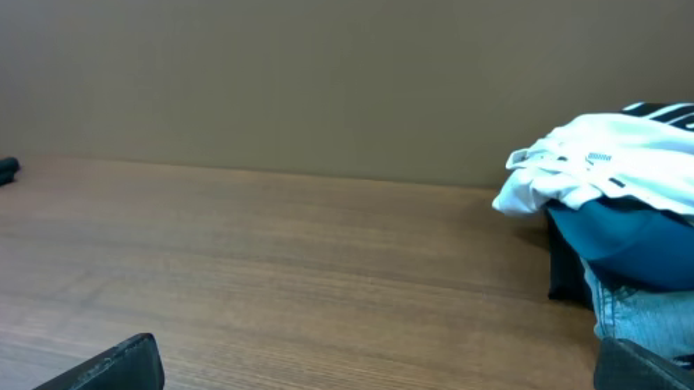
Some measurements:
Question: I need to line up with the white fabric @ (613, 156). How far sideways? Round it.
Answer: Around 20 centimeters right.

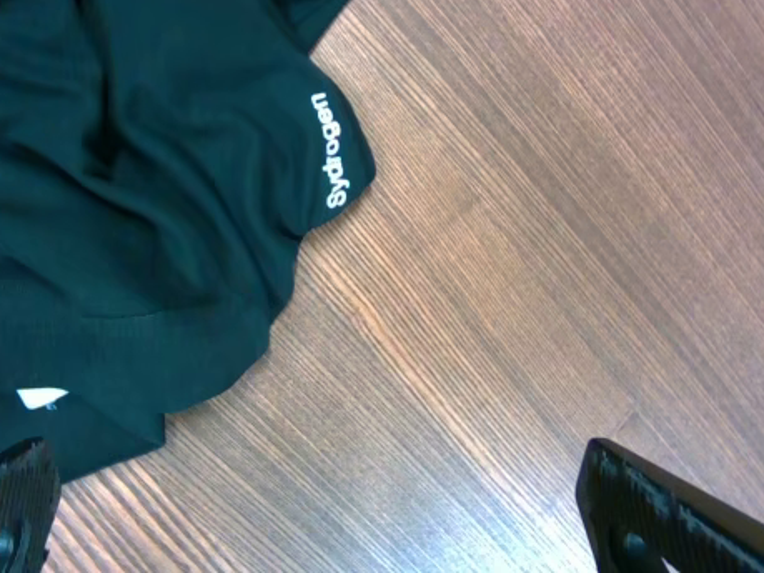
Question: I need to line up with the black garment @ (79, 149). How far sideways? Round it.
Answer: Around 9 centimeters left.

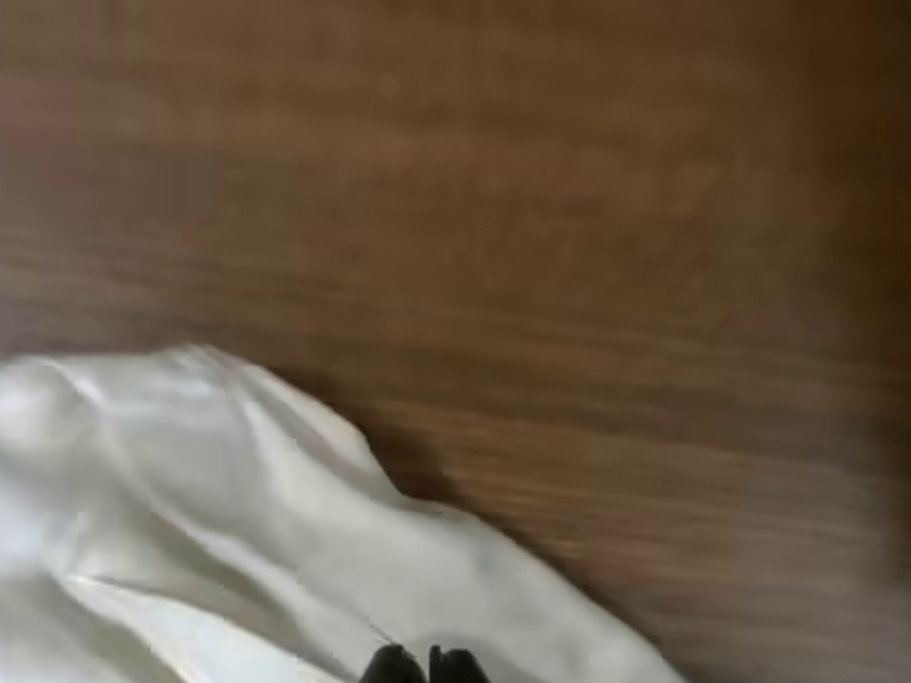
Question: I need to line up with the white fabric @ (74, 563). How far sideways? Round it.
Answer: Around 8 centimeters left.

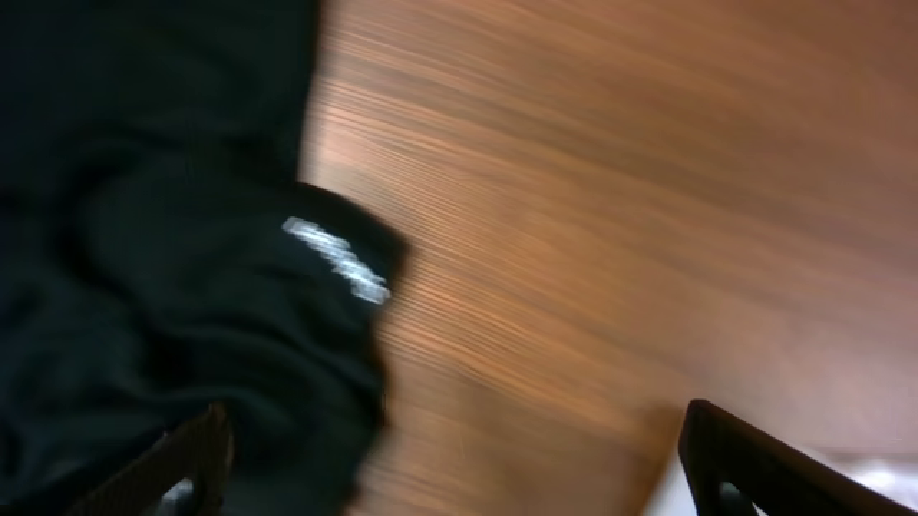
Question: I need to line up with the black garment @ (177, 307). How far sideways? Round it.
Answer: Around 13 centimeters left.

